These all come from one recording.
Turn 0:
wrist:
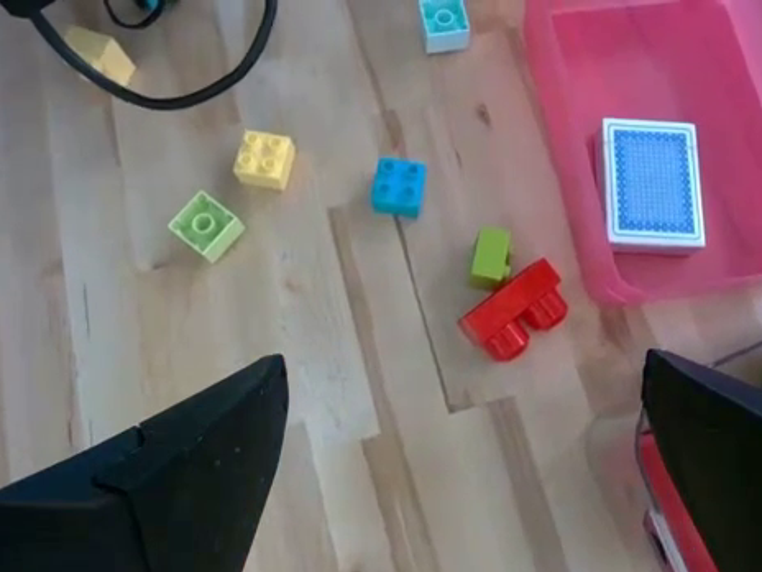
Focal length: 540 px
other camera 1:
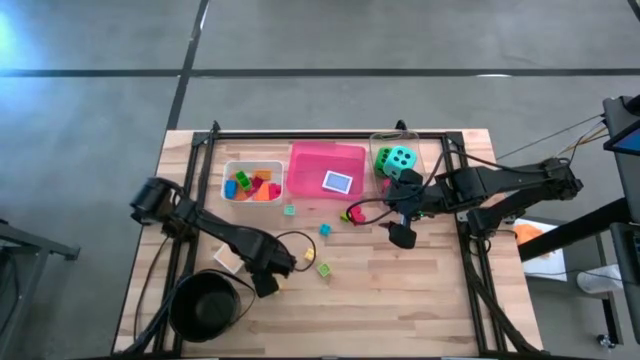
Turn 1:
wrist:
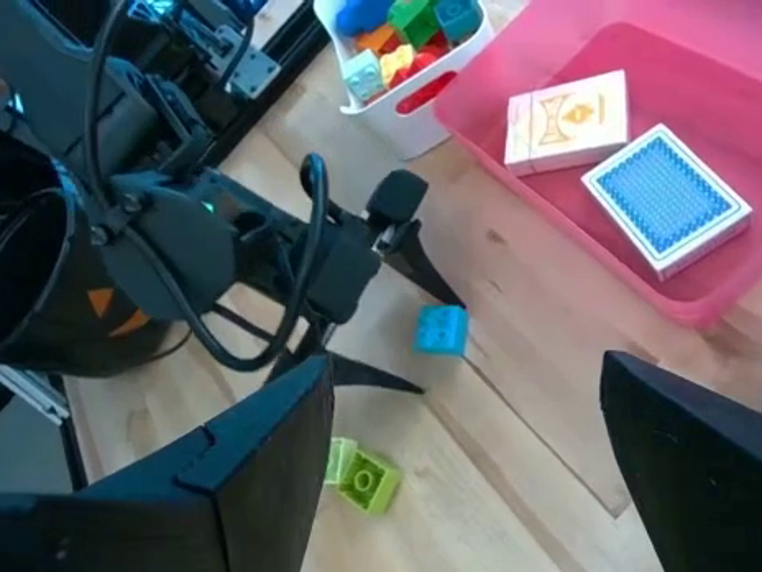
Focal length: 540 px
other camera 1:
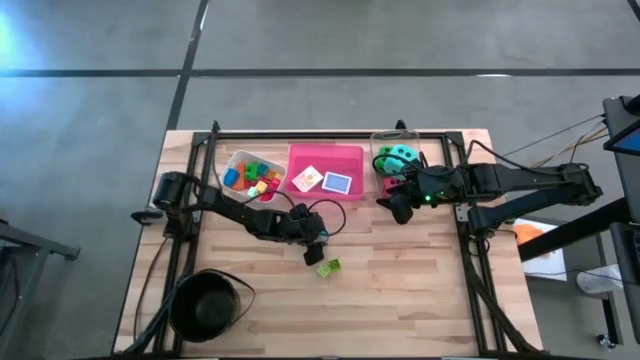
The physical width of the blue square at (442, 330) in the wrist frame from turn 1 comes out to 3.7 cm.
